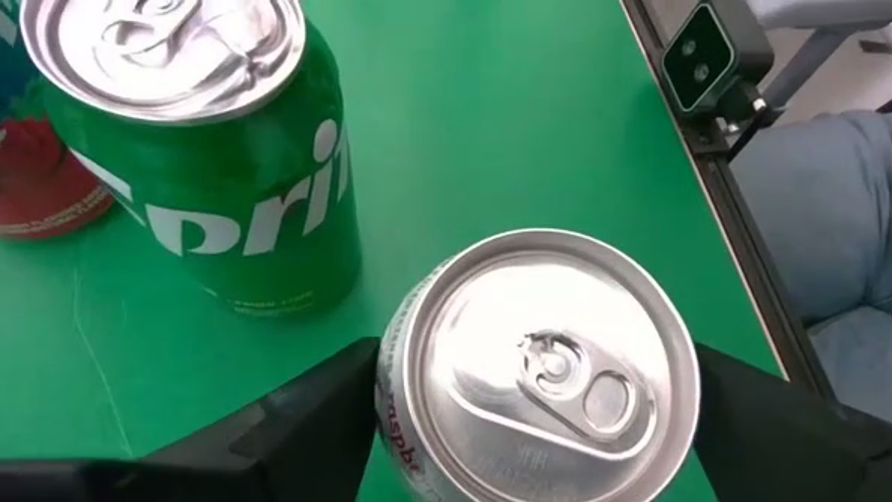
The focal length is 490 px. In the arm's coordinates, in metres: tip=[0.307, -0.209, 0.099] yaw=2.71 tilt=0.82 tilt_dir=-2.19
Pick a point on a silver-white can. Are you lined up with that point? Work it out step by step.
Silver-white can: at (548, 374)
Where the gripper would land if lowered straight down: (529, 359)
Error right in the picture ~ -0.003 m
Error up in the picture ~ -0.009 m
Picture right, in the arm's axes = (cos(yaw), sin(yaw)) = (cos(2.71), sin(2.71)) = (-0.908, 0.418)
Picture up, in the arm's axes = (-sin(yaw), cos(yaw)) = (-0.418, -0.908)
Move = error right * picture right + error up * picture up = -0.003 * (-0.908, 0.418) + (-0.009) * (-0.418, -0.908) = (0.006, 0.007) m
Goal = tip + move = (0.307, -0.209) + (0.006, 0.007) = (0.313, -0.202) m
Length of the move = sqrt(0.006**2 + 0.007**2) = 0.009 m
Lined up (within 0.02 m)? 0.009 < 0.02, so yes
